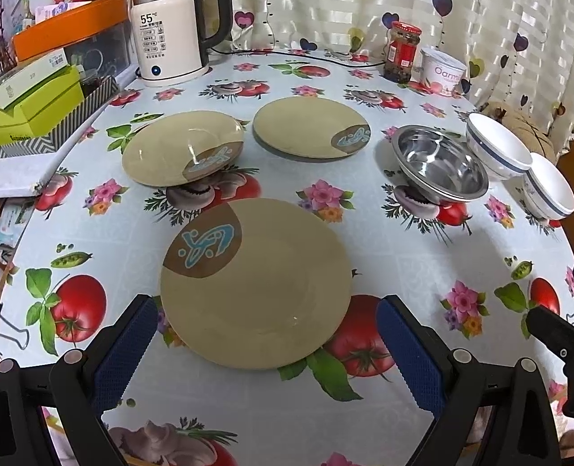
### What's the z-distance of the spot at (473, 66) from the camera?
0.545 meters.

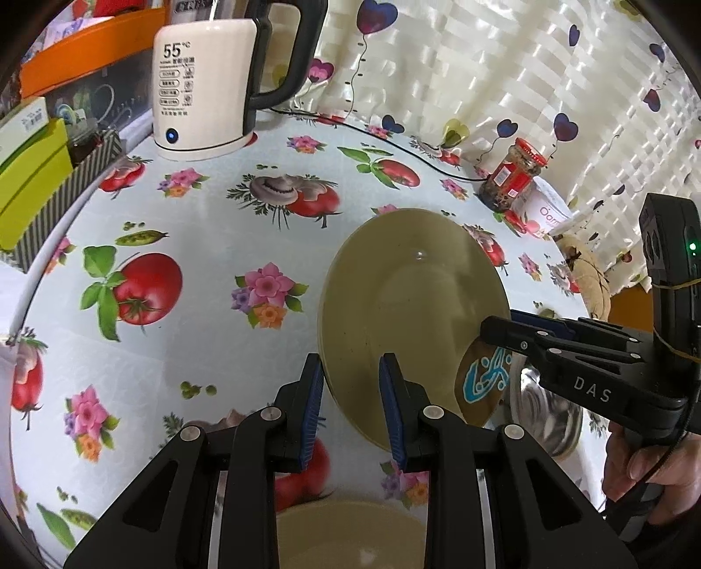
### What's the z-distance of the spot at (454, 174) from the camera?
0.429 meters.

